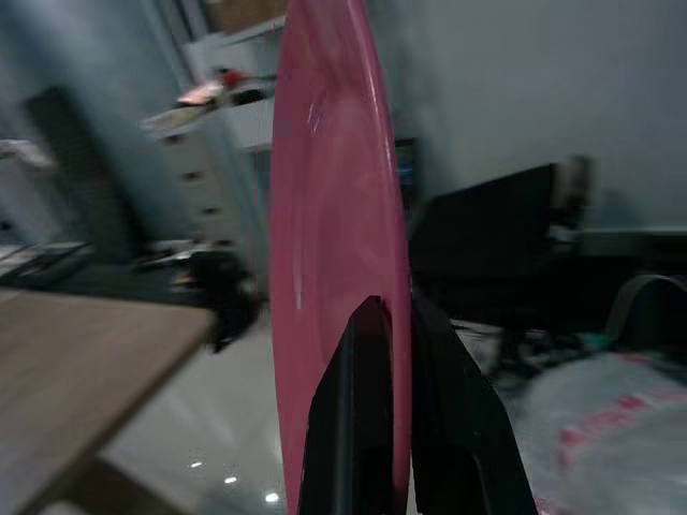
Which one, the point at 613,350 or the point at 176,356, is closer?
the point at 176,356

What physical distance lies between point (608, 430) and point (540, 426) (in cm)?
11.5

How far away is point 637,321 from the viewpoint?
99.4 centimetres

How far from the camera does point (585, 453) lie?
710 mm

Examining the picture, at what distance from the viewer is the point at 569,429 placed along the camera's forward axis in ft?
2.461

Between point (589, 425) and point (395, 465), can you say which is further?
point (589, 425)

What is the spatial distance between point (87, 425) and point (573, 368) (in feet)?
2.730

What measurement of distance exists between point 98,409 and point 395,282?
392 millimetres

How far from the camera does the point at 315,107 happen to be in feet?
0.540

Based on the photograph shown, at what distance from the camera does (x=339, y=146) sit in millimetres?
149

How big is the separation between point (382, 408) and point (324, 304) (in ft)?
0.359

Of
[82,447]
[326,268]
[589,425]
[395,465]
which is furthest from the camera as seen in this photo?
[589,425]

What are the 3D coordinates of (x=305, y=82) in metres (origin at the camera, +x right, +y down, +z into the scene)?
(-0.014, -0.065, 0.163)

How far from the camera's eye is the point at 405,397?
68 mm

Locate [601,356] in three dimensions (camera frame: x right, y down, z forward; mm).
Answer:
(520, 205, 882)

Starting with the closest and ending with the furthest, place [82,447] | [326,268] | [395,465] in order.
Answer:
[395,465] < [326,268] < [82,447]

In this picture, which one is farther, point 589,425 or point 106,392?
point 589,425

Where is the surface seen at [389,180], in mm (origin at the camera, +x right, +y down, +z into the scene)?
(8, -12, 73)

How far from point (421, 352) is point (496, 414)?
1.5 cm

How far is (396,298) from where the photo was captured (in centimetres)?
7.2

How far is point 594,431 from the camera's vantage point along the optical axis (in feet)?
2.370

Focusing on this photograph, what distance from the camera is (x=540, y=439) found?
790 mm
